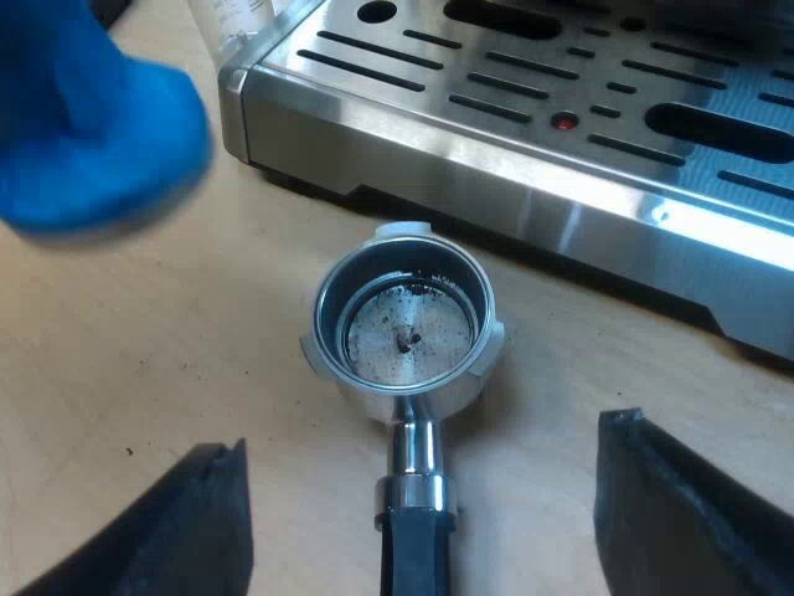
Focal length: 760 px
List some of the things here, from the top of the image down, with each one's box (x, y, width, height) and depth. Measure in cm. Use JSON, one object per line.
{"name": "silver espresso machine", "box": [218, 0, 576, 360], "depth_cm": 28.4}
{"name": "metal portafilter", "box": [301, 222, 203, 374], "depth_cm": 26.1}

